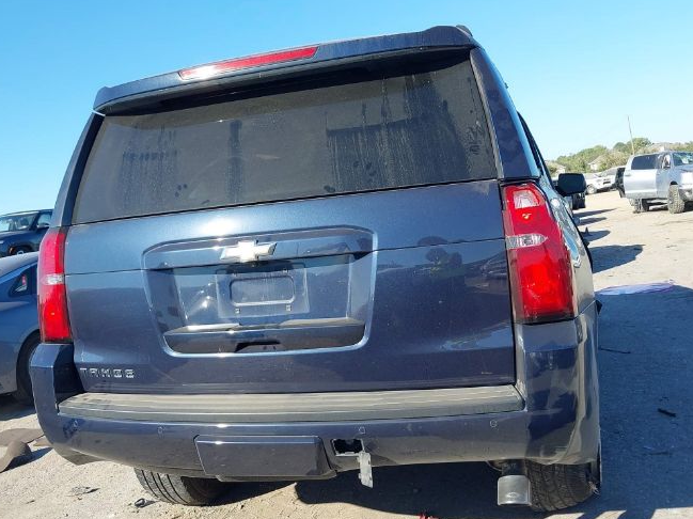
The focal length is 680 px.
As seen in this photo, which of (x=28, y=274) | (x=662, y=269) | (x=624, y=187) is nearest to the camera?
(x=28, y=274)

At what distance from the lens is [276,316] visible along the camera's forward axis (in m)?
2.70

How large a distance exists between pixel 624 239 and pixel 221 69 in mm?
13469

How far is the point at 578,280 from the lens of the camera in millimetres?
2695

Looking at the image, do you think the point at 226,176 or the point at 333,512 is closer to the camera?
the point at 226,176

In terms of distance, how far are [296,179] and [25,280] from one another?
527 cm

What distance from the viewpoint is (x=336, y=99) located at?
2.83 meters

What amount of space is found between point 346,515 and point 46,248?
201 centimetres

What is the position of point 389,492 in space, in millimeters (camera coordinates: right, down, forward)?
(233, 1279, 3745)

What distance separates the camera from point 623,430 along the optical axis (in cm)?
422

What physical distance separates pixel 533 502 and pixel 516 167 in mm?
1594

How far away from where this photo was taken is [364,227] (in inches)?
103

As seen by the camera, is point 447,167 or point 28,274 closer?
point 447,167

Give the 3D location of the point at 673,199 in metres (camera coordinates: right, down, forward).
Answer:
(8.80, -1.63, 18.81)

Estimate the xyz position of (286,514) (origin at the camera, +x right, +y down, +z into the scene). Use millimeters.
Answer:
(-320, 1360, 3625)

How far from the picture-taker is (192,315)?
110 inches

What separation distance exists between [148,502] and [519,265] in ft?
9.11

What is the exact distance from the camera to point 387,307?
259 centimetres

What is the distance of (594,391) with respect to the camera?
2.67 meters

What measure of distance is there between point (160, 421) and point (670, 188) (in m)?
18.9

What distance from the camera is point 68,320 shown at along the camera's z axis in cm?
302

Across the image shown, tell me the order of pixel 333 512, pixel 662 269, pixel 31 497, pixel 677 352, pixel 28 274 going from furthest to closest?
pixel 662 269
pixel 28 274
pixel 677 352
pixel 31 497
pixel 333 512
